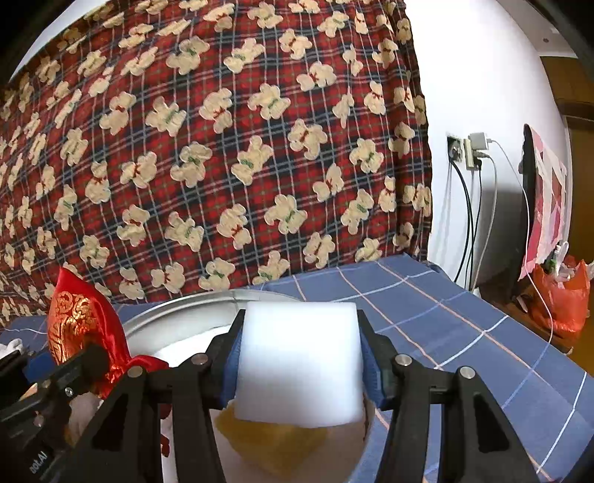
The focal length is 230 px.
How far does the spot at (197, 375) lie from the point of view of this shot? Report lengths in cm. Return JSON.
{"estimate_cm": 6.5}

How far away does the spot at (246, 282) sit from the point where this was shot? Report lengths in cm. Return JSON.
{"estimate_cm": 42.8}

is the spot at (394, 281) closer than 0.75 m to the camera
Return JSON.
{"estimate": true}

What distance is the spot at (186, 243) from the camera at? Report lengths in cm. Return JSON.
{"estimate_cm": 36.9}

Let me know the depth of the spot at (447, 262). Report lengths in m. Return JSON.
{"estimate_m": 0.573}

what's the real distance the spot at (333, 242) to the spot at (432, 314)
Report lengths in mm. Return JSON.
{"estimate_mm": 236}

